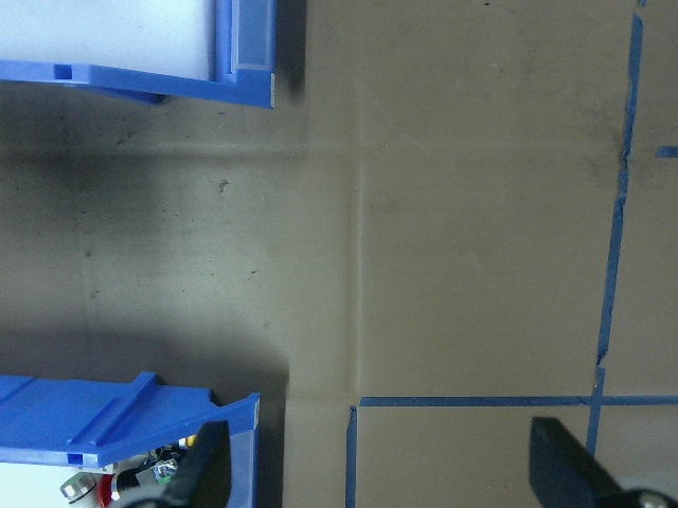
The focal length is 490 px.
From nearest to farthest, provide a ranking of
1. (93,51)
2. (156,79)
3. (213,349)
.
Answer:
1. (156,79)
2. (93,51)
3. (213,349)

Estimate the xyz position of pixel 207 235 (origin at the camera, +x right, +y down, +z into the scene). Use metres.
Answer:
(-0.123, -0.016, 0.441)

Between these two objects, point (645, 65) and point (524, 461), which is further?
point (524, 461)

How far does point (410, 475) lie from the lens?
491 millimetres

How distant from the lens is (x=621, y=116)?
0.425m

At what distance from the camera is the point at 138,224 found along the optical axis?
1.439 feet

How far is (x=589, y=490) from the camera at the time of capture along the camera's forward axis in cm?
11.0

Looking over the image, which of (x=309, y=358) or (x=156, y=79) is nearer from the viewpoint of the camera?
(x=156, y=79)

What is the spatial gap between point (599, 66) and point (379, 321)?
0.960 ft

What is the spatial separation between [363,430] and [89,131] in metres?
0.372

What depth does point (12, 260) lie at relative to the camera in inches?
17.46

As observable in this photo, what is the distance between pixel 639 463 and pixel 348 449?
0.294 metres

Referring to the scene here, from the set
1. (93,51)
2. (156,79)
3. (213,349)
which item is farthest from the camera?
(213,349)

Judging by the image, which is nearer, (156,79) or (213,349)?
(156,79)

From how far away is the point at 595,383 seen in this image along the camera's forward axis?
0.474m

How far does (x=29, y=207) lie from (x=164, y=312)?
0.150 m

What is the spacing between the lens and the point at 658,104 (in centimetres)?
42.3

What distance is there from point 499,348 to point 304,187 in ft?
0.780

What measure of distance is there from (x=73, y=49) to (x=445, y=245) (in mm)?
352

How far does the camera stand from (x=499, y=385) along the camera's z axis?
0.473 metres

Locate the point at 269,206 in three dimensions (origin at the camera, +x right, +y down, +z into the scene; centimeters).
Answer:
(-6.6, -4.1, 43.7)

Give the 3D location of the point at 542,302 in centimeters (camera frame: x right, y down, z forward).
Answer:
(18.6, 4.6, 45.7)

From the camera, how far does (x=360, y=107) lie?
42.1cm
